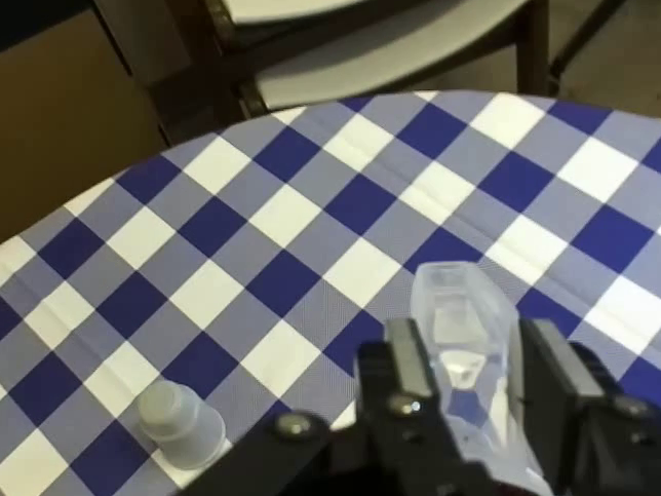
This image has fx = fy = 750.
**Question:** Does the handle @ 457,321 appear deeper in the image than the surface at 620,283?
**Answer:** no

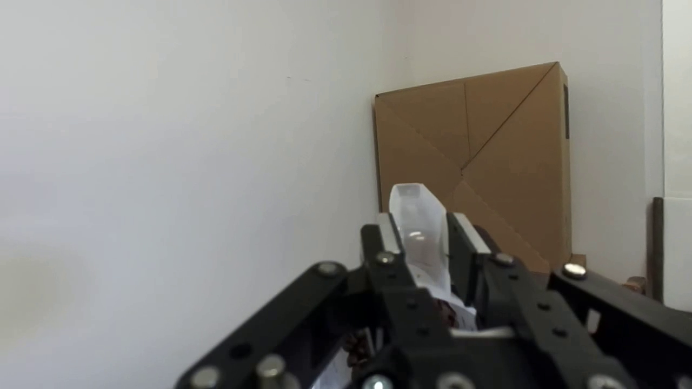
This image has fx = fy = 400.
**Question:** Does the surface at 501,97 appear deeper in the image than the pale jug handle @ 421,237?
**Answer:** yes

